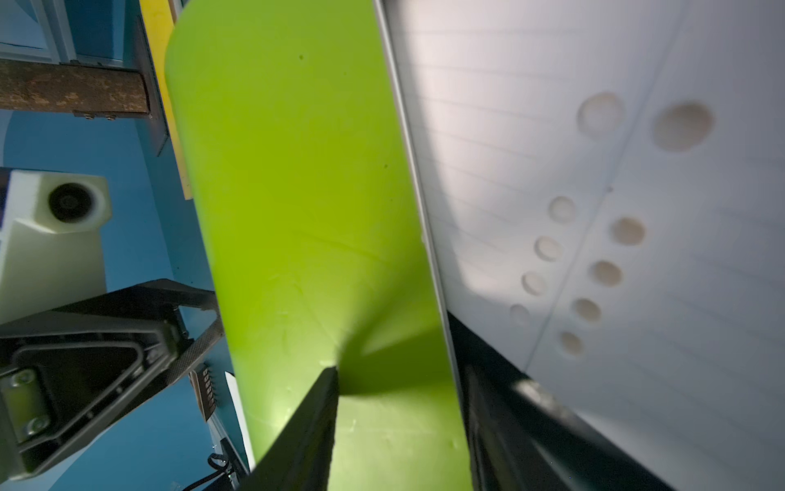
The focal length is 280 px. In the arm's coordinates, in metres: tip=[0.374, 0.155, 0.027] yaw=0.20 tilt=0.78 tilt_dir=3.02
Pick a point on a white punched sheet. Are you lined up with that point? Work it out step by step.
White punched sheet: at (636, 297)
Where the gripper would land if lowered vertically: (392, 393)
Error right in the image: about 0.055 m
Error up in the image: about 0.047 m
Image right, in the arm's axes = (cos(yaw), sin(yaw)) = (cos(0.20), sin(0.20)) = (0.980, 0.199)
Image up, in the arm's axes = (-sin(yaw), cos(yaw)) = (-0.199, 0.980)
Move = error right * image right + error up * image up = 0.055 * (0.980, 0.199) + 0.047 * (-0.199, 0.980) = (0.045, 0.057) m
Target = tip + move = (0.374, 0.155) + (0.045, 0.057) = (0.419, 0.212) m
Distance to move = sqrt(0.045^2 + 0.057^2) = 0.073 m
Lined up (within 0.02 m)? 0.073 >= 0.02, so no
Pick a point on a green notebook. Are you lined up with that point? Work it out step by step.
Green notebook: at (297, 204)
Where the gripper would land if lowered vertically: (392, 393)
Error right in the image: about -0.039 m
Error up in the image: about 0.059 m
Image right, in the arm's axes = (cos(yaw), sin(yaw)) = (cos(0.20), sin(0.20)) = (0.980, 0.199)
Image up, in the arm's axes = (-sin(yaw), cos(yaw)) = (-0.199, 0.980)
Move = error right * image right + error up * image up = -0.039 * (0.980, 0.199) + 0.059 * (-0.199, 0.980) = (-0.050, 0.050) m
Target = tip + move = (0.374, 0.155) + (-0.050, 0.050) = (0.324, 0.205) m
Distance to move = sqrt((-0.050)^2 + 0.050^2) = 0.071 m
Lined up (within 0.02 m)? 0.071 >= 0.02, so no
